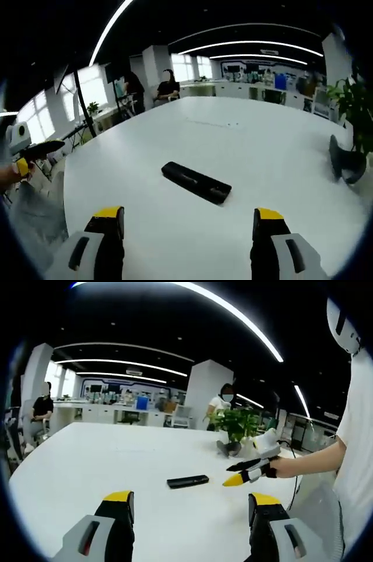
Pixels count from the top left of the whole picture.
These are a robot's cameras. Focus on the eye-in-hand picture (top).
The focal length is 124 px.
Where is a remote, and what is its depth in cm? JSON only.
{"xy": [196, 182], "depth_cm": 21.8}
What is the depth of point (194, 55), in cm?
389.8
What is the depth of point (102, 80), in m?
2.557
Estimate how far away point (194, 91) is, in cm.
291.0
